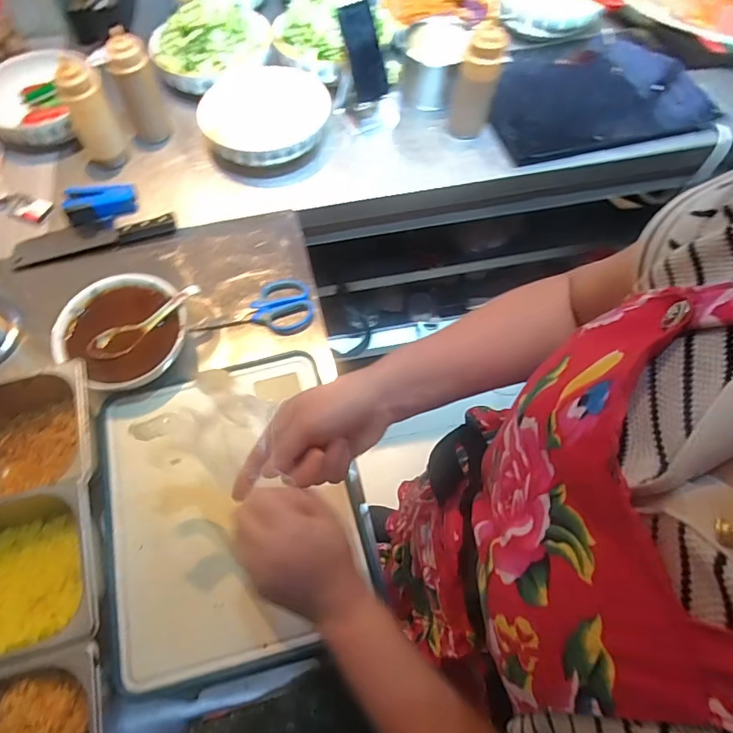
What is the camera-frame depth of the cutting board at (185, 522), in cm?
57.6
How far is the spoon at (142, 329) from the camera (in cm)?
64.4
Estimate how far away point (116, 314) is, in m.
0.635
